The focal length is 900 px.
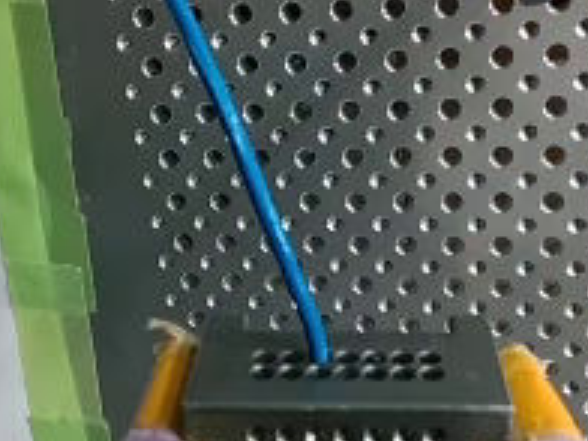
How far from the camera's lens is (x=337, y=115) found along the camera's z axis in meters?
0.363

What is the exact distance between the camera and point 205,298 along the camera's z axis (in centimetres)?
41.6

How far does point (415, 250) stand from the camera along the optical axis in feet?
1.253

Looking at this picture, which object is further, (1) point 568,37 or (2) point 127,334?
(2) point 127,334

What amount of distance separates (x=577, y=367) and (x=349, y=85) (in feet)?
0.521

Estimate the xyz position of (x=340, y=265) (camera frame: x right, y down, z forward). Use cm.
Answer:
(2.0, 2.0, 39.6)

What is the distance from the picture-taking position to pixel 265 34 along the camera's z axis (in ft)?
1.175

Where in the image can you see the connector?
[349,394]

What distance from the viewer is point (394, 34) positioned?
13.56 inches

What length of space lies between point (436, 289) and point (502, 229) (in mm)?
40

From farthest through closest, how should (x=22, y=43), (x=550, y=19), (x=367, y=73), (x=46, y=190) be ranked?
1. (x=46, y=190)
2. (x=22, y=43)
3. (x=367, y=73)
4. (x=550, y=19)

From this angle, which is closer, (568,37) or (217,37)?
(568,37)

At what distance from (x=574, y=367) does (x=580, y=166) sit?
95mm

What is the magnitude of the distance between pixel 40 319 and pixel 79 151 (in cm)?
9.5

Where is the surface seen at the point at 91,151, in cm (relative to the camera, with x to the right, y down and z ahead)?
(-8.7, -3.0, 39.5)

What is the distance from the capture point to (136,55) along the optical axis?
1.218ft

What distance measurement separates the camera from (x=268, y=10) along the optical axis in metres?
0.351

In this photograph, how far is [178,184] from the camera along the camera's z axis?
0.393m
